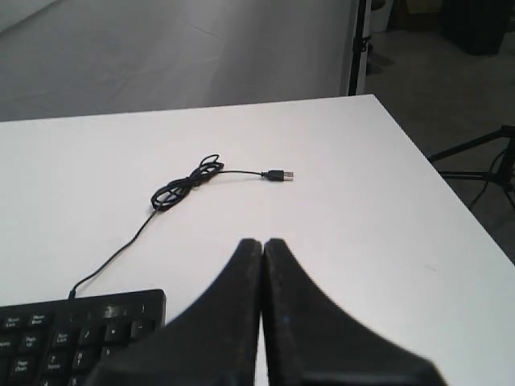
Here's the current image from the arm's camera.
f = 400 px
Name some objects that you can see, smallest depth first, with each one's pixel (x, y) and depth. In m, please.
1. black keyboard: [57, 342]; 0.303 m
2. black USB cable: [167, 196]; 0.472 m
3. gray partition panel: [71, 57]; 1.091 m
4. black metal stand: [360, 45]; 1.168 m

